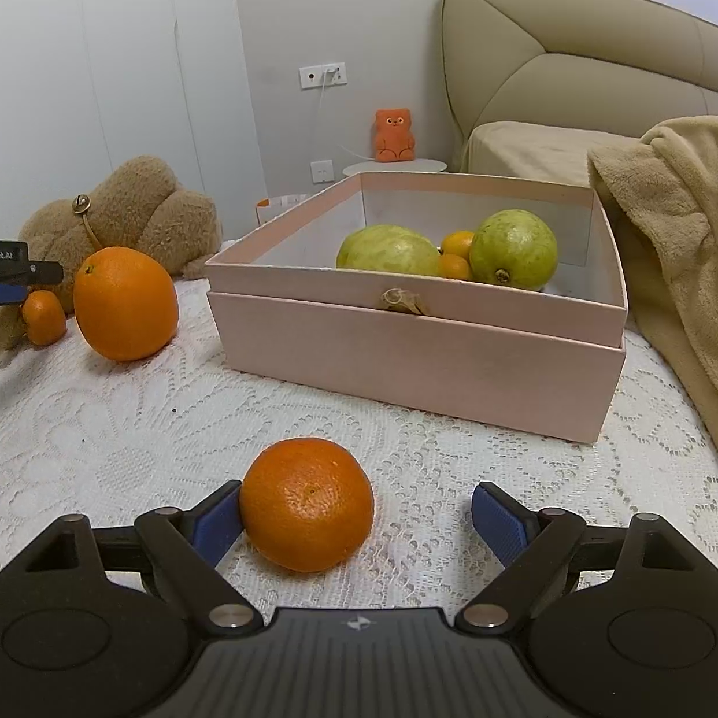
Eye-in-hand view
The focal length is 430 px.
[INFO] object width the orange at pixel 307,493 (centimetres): 4.4
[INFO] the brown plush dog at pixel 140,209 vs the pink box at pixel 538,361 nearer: pink box
